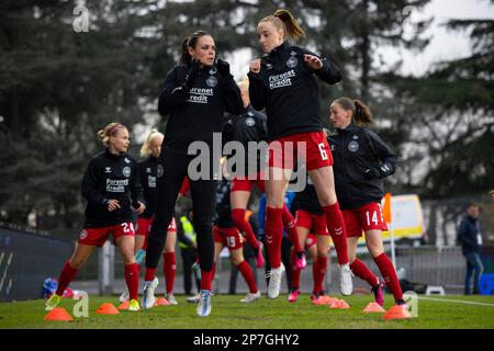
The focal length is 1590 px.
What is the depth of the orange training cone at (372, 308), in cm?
1665.6
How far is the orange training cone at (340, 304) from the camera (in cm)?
1923.4
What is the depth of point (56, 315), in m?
14.375
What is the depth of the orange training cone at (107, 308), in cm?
1687.5
